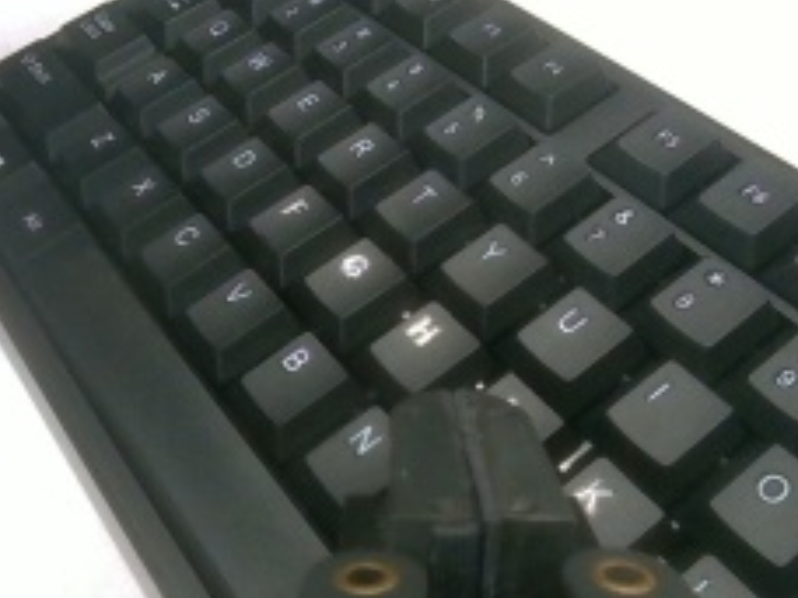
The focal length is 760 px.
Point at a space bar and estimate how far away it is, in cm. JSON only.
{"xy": [246, 540], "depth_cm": 11.1}
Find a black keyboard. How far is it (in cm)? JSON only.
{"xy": [309, 201], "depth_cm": 14.1}
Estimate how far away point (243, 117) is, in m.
0.16
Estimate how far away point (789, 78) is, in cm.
17.3
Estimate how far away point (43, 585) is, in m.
0.13
